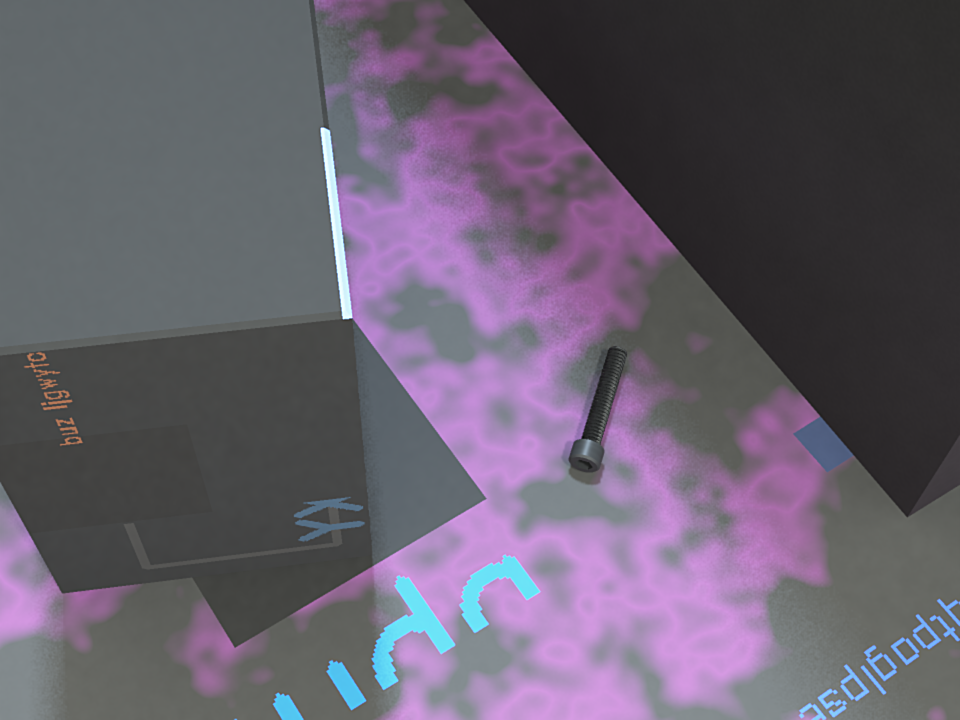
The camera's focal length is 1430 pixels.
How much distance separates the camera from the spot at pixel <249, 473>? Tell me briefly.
22.9 cm.
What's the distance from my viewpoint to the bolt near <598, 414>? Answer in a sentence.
Its depth is about 27.5 cm.
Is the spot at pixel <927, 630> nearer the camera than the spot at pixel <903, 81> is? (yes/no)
no
